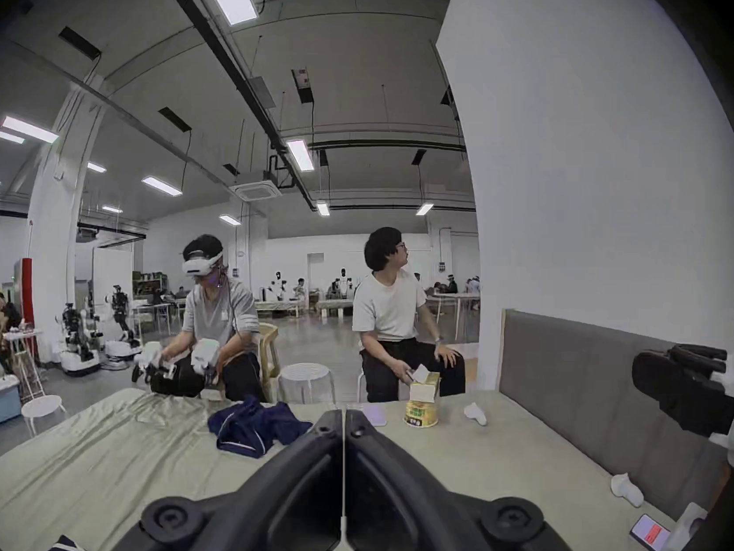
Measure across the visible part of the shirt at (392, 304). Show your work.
Physical span: about 38.6 cm
Opposite edges: (355, 294), (416, 311)
Apparent span = sqrt((416 - 355)^2 + (311 - 294)^2) = 63 px
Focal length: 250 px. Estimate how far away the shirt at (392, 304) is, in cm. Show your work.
Depth = focal length * physical span / apparent span = 250 * 38.6 / 63 = 153.2 cm
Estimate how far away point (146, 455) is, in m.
0.536
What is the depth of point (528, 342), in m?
0.794
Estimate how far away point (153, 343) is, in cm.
95.8
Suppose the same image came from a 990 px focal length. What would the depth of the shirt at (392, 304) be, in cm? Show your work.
Depth = focal length * physical span / apparent span = 990 * 38.6 / 63 = 606.6 cm
